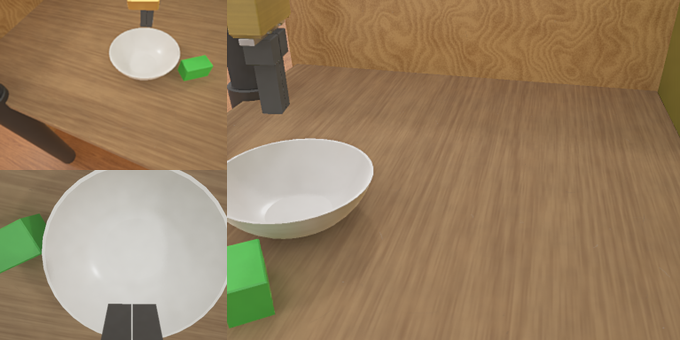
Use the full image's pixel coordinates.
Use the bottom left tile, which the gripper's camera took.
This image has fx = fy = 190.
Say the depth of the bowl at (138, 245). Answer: Approximately 23.3 cm
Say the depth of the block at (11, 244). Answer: Approximately 21.0 cm
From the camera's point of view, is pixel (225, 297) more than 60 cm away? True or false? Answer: False
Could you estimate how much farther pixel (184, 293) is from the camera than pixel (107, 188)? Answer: Approximately 3.2 cm
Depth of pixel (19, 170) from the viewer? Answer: Approximately 22.7 cm
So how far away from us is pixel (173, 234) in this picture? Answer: Approximately 22.2 cm
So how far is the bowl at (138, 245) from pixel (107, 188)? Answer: Approximately 7.7 cm
